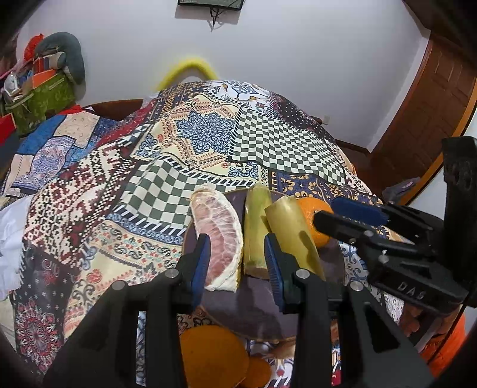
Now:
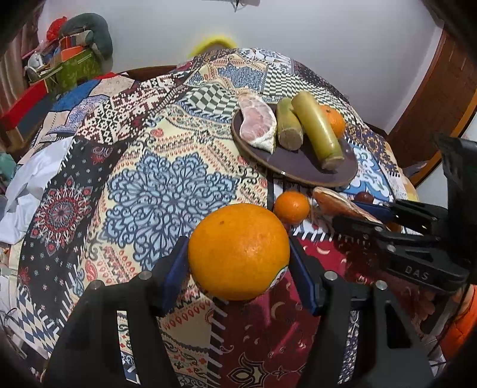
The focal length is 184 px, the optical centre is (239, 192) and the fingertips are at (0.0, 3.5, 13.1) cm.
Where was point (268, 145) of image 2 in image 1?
[229, 286]
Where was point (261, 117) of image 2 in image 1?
[221, 241]
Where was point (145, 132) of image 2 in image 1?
[82, 279]
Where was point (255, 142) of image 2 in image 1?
[213, 286]
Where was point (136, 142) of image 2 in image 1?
[75, 293]
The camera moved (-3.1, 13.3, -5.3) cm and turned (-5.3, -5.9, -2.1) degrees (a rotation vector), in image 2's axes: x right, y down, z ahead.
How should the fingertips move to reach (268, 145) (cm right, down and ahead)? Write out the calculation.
Match in image 1: (229, 286)
Lens distortion: too large to triangulate
Estimated depth ~ 21.9 cm
Right of the camera ~ 3.6 cm
Down from the camera ~ -5.8 cm
From the fingertips = (right, down, depth) - fingertips = (3.6, -5.8, 21.9) - (0.0, 3.5, 13.1) = (3.6, -9.3, 8.8) cm
Is that point where the fingertips would close? no
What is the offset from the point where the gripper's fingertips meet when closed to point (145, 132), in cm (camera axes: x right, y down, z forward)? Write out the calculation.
Match in image 1: (82, 279)
Lens distortion: too large to triangulate
Estimated depth ~ 18.3 cm
Right of the camera ~ -10.7 cm
Down from the camera ~ -6.8 cm
From the fingertips = (right, down, depth) - fingertips = (-10.7, -6.8, 18.3) - (0.0, 3.5, 13.1) = (-10.7, -10.3, 5.2) cm
Is that point where the fingertips would close? no
